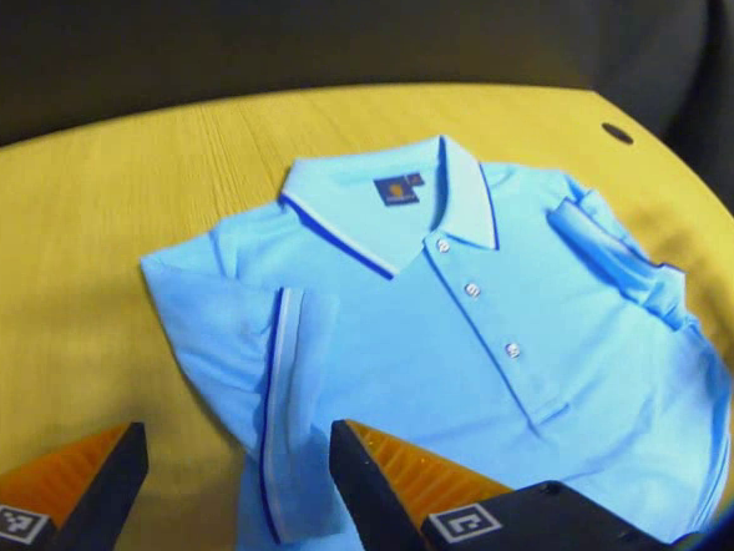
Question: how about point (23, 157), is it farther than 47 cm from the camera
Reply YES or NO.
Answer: NO

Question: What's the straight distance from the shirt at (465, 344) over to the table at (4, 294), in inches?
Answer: around 11.6 in

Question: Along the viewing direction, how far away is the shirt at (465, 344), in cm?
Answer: around 22.5 cm

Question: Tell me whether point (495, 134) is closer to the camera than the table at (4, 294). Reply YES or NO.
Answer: NO

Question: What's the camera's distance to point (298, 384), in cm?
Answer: around 18.4 cm

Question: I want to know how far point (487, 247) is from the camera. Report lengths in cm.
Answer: around 27.6 cm

